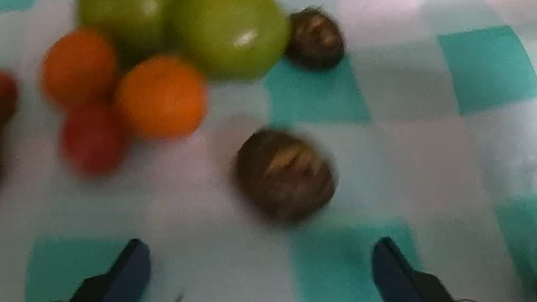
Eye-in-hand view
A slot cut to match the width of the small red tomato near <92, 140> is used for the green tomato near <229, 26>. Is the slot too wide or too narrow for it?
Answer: too narrow
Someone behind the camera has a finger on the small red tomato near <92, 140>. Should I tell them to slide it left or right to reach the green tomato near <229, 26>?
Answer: right
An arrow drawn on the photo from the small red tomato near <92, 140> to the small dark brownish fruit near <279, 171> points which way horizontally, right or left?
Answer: right
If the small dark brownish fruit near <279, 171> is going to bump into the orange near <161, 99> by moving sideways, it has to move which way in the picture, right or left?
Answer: left
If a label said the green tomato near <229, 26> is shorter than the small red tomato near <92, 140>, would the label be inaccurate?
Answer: yes
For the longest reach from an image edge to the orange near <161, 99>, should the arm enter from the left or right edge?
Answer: right
